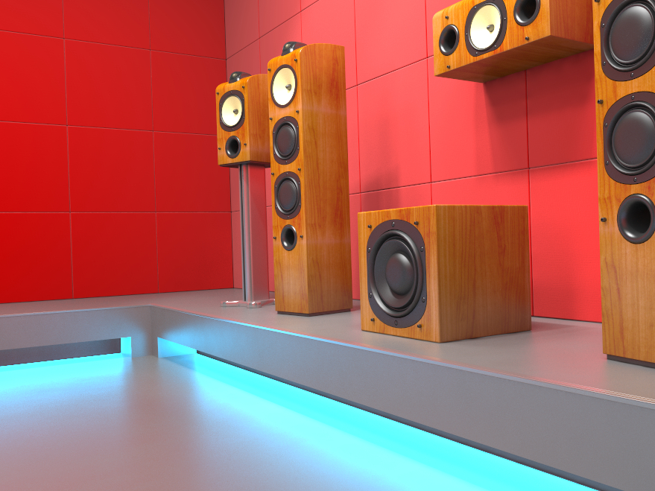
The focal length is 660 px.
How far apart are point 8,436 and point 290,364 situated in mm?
822

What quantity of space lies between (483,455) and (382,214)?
0.71 m

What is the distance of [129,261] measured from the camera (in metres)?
4.00

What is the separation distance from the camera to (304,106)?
246 cm

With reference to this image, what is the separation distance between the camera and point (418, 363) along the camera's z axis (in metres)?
1.50

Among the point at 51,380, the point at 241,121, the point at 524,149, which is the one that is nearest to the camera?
the point at 524,149

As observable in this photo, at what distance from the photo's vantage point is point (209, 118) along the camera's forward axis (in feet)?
14.0

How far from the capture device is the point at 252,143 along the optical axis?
290 cm

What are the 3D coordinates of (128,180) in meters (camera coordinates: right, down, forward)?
(-1.20, -0.39, 4.00)

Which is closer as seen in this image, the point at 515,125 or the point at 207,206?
the point at 515,125

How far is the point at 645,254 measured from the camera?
1300mm

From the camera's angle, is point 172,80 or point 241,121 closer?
point 241,121

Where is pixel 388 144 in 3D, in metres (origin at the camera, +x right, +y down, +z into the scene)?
(0.27, -0.44, 2.88)

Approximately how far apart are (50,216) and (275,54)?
1575 mm

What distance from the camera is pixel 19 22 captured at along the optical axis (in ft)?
12.1

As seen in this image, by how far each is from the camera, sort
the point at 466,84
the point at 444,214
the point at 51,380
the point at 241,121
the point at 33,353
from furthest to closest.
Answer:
the point at 33,353 > the point at 241,121 > the point at 51,380 > the point at 466,84 > the point at 444,214

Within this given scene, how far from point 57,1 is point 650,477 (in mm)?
3879

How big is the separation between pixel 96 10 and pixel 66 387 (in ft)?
7.87

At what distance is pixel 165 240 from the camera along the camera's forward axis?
411 cm

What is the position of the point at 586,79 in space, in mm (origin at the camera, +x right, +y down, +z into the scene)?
(794, -508, 2018)

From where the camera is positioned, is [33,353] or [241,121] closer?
[241,121]

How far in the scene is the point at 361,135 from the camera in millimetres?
3055

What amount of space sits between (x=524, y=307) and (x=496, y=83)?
0.88m
